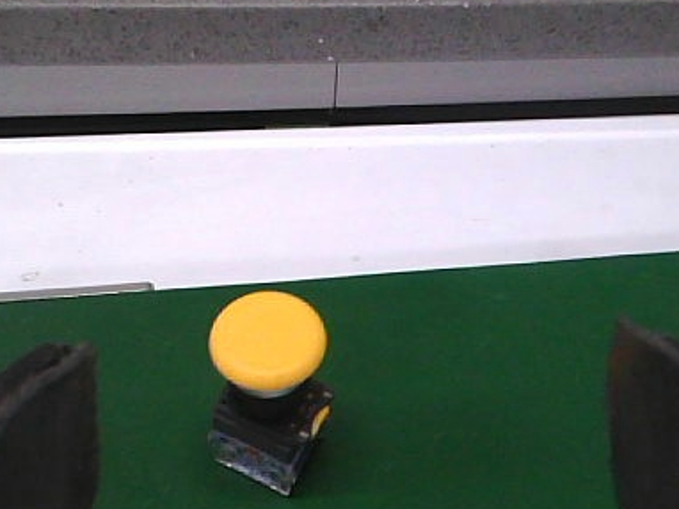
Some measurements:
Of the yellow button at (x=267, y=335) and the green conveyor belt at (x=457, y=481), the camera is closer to the yellow button.
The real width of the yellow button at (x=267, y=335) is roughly 0.035 m.
